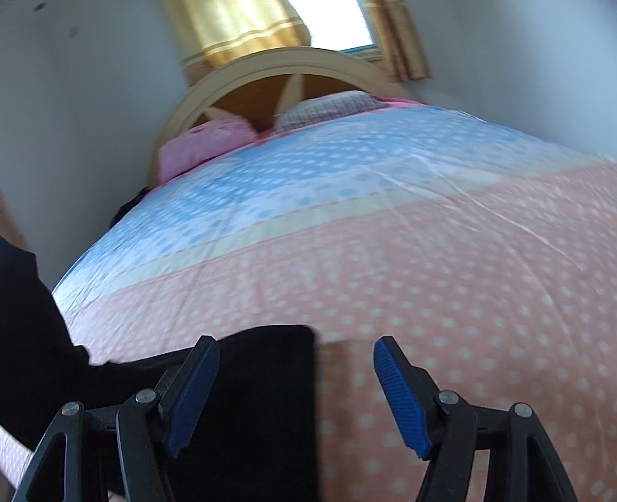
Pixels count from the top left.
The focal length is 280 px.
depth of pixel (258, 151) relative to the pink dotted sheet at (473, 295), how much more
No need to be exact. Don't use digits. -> Ninety-two centimetres.
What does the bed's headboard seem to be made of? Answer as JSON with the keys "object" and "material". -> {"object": "headboard", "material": "wood"}
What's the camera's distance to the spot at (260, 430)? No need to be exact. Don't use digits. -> Fourteen centimetres.
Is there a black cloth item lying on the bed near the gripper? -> Yes, there is.
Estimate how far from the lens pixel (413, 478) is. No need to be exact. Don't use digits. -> Eleven centimetres.
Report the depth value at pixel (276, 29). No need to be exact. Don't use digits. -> One hundred thirty-eight centimetres.
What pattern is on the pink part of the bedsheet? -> It has small, pale dot-like spots scattered over it.
